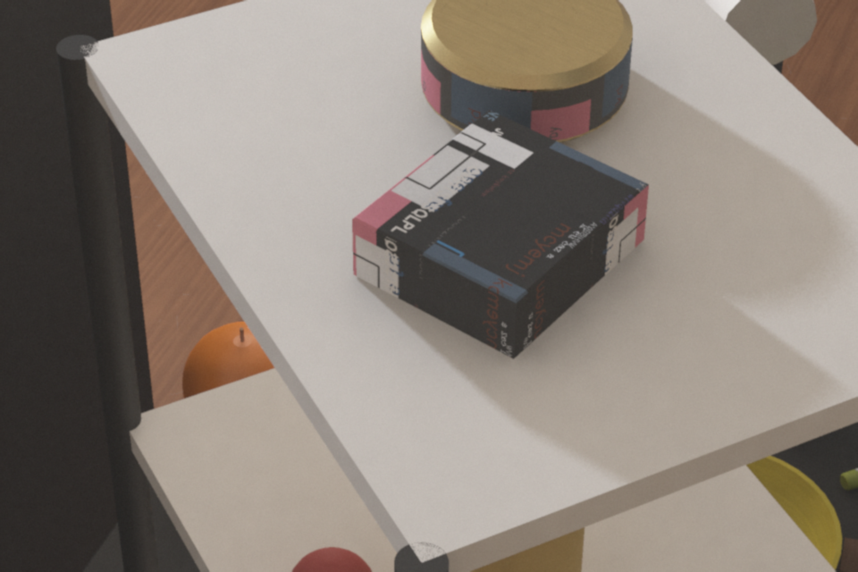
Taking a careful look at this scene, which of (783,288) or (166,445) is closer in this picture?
(783,288)

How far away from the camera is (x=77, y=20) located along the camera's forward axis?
5.650ft

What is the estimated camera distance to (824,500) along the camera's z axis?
4.311ft

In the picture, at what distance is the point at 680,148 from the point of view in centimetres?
88.8

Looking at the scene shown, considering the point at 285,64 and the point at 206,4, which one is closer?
the point at 285,64

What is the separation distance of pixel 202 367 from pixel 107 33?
19.61 inches

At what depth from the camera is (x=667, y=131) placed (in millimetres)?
897

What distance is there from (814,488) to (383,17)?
0.500 meters

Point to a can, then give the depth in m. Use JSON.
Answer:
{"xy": [527, 63], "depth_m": 0.872}

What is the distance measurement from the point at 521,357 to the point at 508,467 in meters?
0.055

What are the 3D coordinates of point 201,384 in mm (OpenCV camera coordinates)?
(-138, 60, 1359)

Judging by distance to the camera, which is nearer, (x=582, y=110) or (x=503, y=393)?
(x=503, y=393)

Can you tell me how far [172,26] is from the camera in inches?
37.39

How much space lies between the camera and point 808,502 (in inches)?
52.22

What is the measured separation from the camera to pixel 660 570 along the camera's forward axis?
1.015m

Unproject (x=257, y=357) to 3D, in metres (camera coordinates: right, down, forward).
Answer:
(-0.104, 0.043, 1.358)

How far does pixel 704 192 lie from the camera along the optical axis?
868 mm

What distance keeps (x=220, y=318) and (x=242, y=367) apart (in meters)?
1.096
